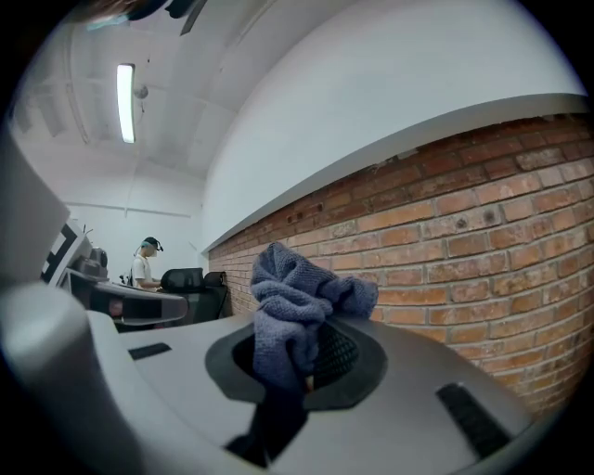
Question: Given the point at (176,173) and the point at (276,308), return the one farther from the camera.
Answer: the point at (176,173)

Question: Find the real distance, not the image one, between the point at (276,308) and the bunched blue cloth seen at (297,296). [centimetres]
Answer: approx. 1.4 centimeters

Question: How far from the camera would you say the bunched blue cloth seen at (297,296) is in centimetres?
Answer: approx. 7.6 centimeters

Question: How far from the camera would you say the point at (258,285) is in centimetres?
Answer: approx. 8.5 centimeters

